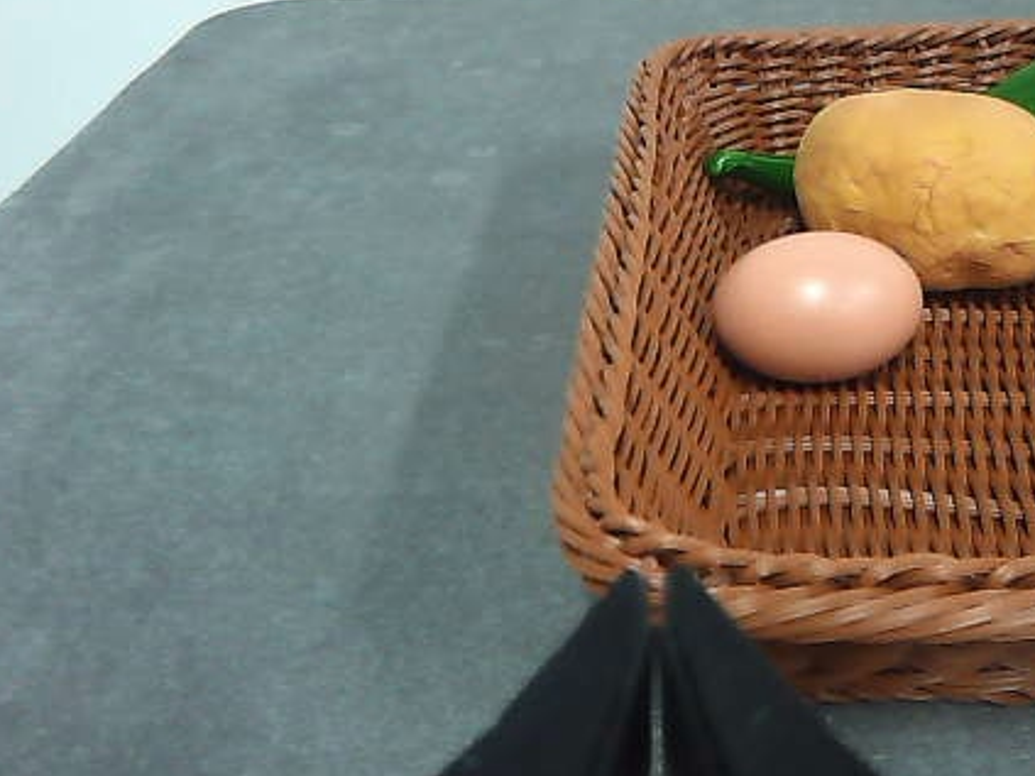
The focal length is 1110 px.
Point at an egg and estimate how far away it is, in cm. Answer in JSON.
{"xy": [816, 307], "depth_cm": 30.3}
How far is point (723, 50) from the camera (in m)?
0.427
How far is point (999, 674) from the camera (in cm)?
23.2
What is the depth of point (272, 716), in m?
0.253
